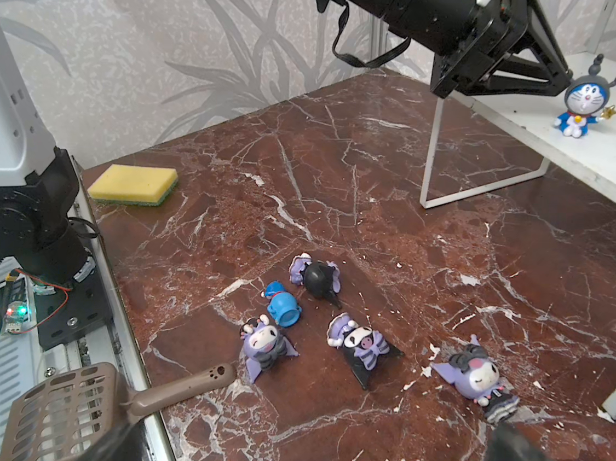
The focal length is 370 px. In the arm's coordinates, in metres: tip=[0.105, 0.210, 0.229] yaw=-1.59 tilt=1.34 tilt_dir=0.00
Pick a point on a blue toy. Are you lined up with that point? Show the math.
Blue toy: pixel (282, 309)
Spot straight below the gripper: below the picture
Gap right in the picture ≈ -0.038 m
Gap up in the picture ≈ 0.199 m
Picture right, in the arm's axes = (cos(yaw), sin(yaw)) = (cos(-1.59), sin(-1.59)) = (-0.019, -1.000)
Picture up, in the arm's axes = (-sin(yaw), cos(yaw)) = (1.000, -0.019)
Move = gap right * picture right + gap up * picture up = -0.038 * (-0.019, -1.000) + 0.199 * (1.000, -0.019) = (0.200, 0.034) m
Goal = tip + move = (0.105, 0.210) + (0.200, 0.034) = (0.305, 0.244) m
Length of the move = sqrt(0.200^2 + 0.034^2) = 0.203 m
Lined up (within 0.02 m)? 0.203 >= 0.02, so no
